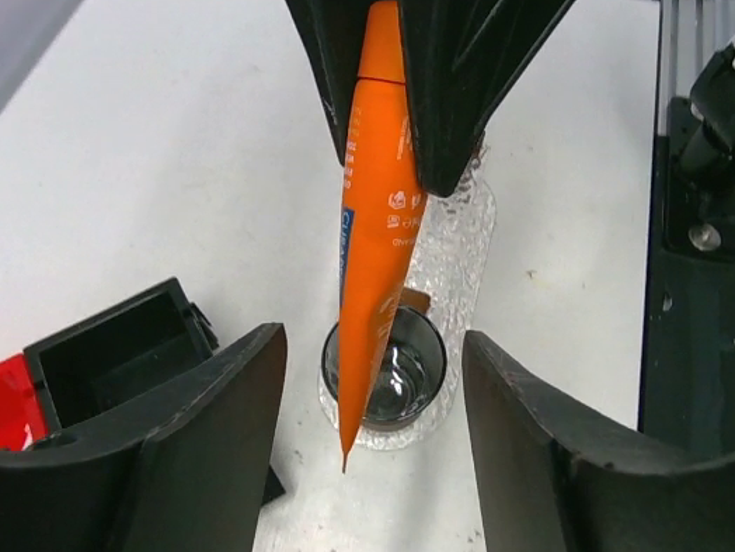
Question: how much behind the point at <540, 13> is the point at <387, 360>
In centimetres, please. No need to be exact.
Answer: 28 centimeters

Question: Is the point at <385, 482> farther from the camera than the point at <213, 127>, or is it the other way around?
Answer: The point at <213, 127>

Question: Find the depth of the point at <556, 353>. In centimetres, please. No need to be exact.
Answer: 48 centimeters

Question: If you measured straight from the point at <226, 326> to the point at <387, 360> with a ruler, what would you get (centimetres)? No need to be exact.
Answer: 16 centimeters

